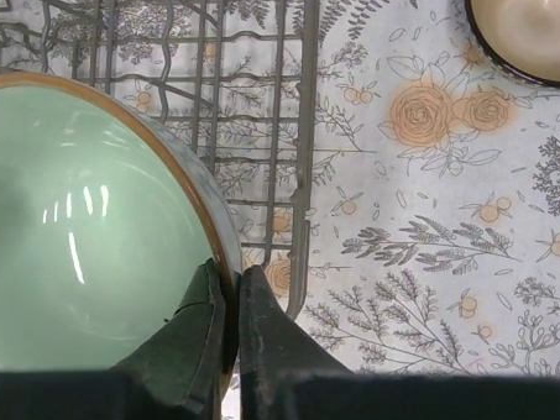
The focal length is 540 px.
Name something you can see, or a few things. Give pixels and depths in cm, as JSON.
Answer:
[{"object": "green bowl", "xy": [66, 218], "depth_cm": 18.4}]

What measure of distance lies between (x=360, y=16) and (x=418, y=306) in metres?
0.200

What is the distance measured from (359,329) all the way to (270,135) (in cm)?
14.7

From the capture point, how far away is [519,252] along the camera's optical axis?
35.4 centimetres

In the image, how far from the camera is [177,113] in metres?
0.387

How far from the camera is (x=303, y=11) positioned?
375mm

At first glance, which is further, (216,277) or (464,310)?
(464,310)

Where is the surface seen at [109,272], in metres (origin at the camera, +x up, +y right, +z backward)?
(-0.022, -0.061, -0.186)

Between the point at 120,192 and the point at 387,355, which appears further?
the point at 387,355

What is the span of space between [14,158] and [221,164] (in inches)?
8.58

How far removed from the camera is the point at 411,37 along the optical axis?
0.367 metres

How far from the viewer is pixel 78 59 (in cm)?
39.8

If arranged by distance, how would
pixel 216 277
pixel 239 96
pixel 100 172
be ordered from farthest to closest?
1. pixel 239 96
2. pixel 100 172
3. pixel 216 277

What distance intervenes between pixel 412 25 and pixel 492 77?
0.063 metres

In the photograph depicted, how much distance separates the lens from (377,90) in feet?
1.210

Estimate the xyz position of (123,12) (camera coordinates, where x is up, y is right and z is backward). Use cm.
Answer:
(14.9, -11.9, -39.5)

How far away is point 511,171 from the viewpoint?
14.02 inches

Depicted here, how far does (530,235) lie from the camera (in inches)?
13.91
